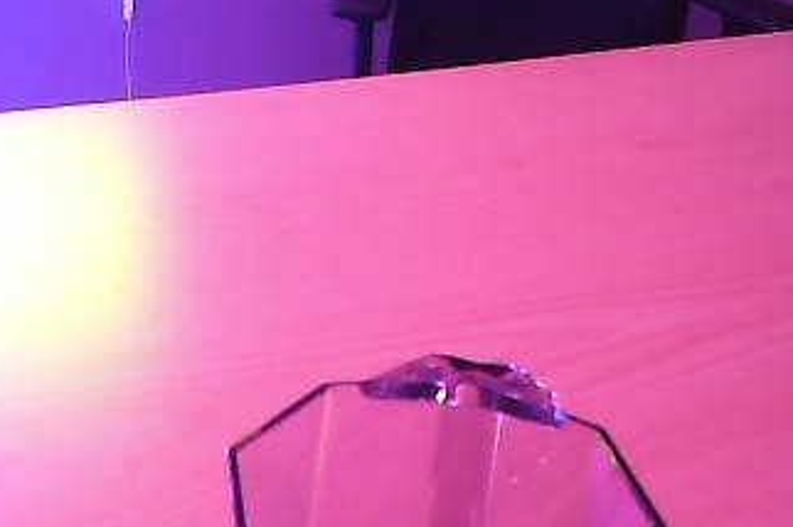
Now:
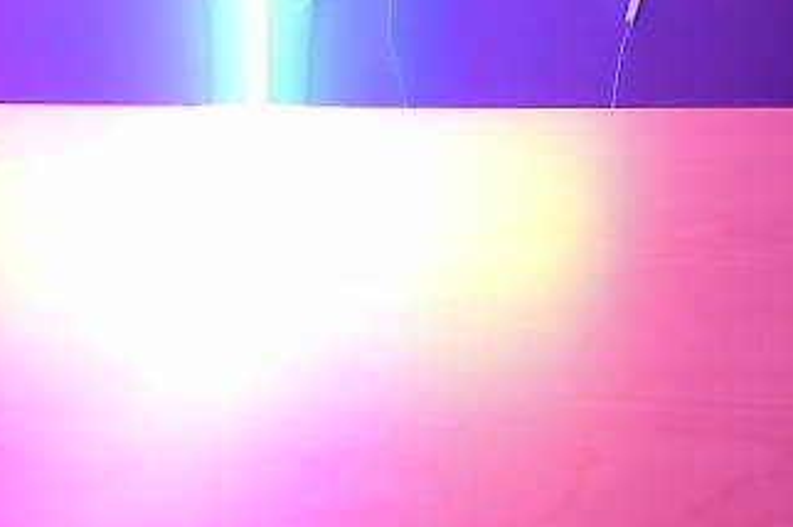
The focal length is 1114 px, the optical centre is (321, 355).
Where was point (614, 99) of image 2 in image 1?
[131, 92]
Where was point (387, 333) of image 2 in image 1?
out of view
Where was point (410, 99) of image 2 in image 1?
out of view
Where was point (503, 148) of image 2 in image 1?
out of view
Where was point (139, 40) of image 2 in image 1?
out of view
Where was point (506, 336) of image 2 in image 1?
out of view
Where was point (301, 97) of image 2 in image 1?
out of view
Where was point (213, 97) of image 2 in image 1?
out of view
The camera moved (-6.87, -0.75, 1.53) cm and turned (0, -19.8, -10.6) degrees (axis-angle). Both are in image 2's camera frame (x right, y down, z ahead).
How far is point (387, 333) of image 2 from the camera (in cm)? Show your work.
Same point in image 1: out of view, so can't triangulate
Depth ≈ 45.6 cm
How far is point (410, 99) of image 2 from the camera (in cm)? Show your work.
Same point in image 1: out of view, so can't triangulate
Depth ≈ 187.9 cm
